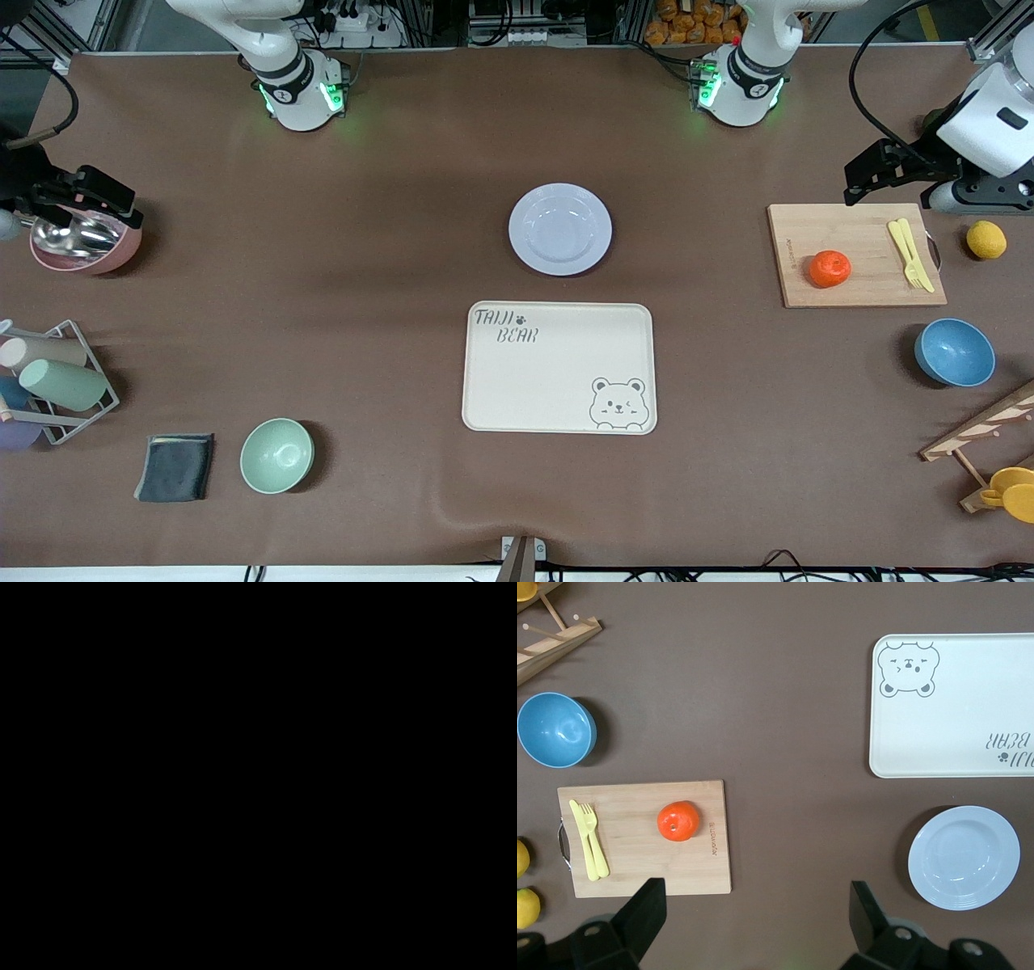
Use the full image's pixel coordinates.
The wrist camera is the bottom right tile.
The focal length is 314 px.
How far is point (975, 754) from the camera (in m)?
0.61
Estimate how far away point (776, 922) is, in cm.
67.4
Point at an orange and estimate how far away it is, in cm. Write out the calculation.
Location: (678, 821)
Endpoints: (657, 824), (700, 818)
Apparent size = √((700 − 657)² + (824 − 818)²) = 43 px
Real size ≈ 7.7 cm
Distance from the camera = focal length × real size / apparent size = 314 × 7.7 / 43 = 56.2 cm
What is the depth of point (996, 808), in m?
0.63
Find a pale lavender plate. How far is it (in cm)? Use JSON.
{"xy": [963, 857], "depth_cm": 64.2}
